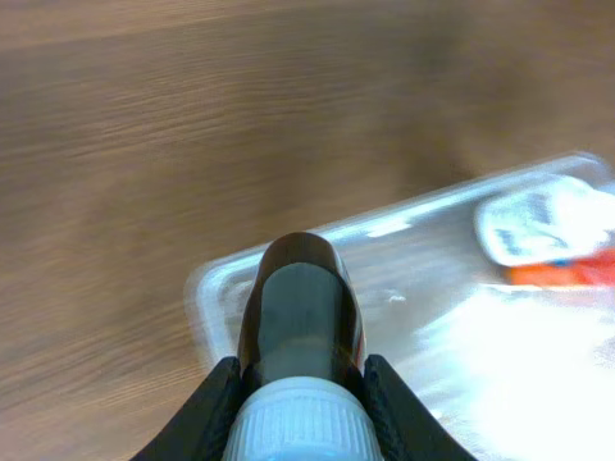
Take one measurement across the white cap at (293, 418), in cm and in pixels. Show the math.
Actual span ≈ 2.4 cm
Edge pixels: (236, 418), (368, 418)
Span in pixels = 368 - 236 = 132 px
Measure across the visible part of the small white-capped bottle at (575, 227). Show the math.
Actual span ≈ 5.9 cm
Edge pixels: (569, 177), (579, 256)
Span in pixels = √((579 - 569)² + (256 - 177)²) = 80 px
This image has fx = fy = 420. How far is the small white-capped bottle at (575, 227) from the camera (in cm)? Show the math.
Distance = focal length × actual span / span in pixels = 420 × 5.9 / 80 = 31.0 cm
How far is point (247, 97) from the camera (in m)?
0.37
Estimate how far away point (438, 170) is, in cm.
40.0
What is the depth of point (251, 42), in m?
0.38
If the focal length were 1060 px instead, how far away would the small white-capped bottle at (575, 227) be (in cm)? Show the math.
Distance = focal length × actual span / span in pixels = 1060 × 5.9 / 80 = 78.2 cm
